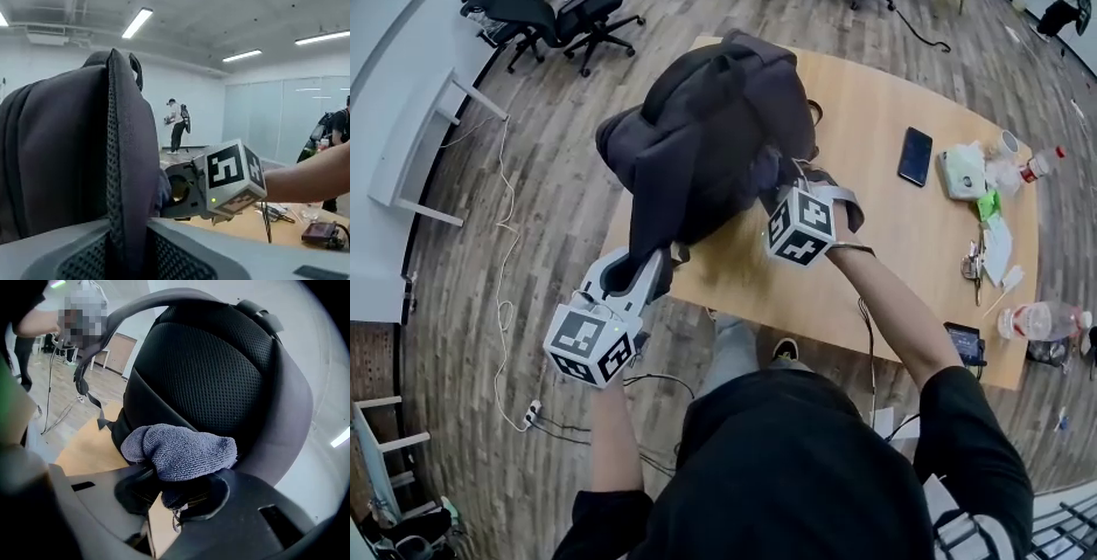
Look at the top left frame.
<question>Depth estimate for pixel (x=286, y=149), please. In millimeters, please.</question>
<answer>approx. 4925 mm</answer>
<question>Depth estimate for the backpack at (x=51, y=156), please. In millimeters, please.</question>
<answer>approx. 122 mm</answer>
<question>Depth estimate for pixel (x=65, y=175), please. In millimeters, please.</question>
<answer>approx. 128 mm</answer>
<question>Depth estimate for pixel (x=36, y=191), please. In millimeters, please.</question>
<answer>approx. 122 mm</answer>
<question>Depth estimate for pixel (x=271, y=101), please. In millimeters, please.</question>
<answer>approx. 5258 mm</answer>
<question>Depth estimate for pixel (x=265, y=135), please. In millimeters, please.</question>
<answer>approx. 5419 mm</answer>
